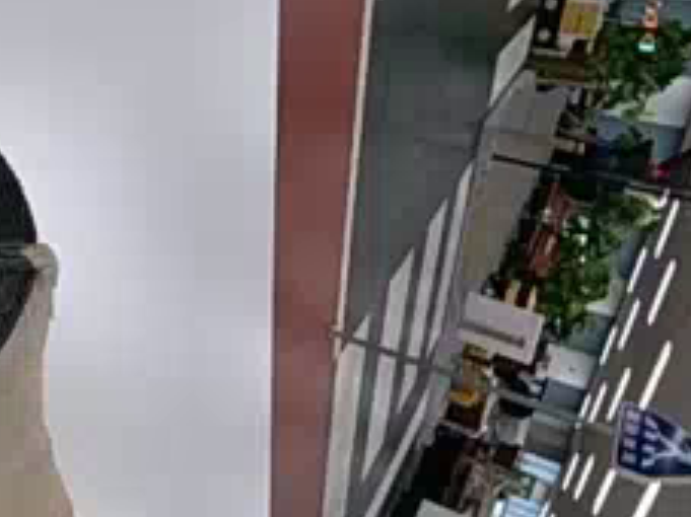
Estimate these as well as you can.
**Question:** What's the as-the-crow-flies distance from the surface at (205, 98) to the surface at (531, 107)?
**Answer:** Approx. 9.2 m

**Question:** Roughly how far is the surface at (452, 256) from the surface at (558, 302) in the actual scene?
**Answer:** Approx. 4.2 m

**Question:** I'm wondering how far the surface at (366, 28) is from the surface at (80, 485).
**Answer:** Approx. 2.9 m

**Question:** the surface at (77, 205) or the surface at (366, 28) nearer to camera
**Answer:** The surface at (77, 205)

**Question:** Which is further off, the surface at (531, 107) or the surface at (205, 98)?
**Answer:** The surface at (531, 107)

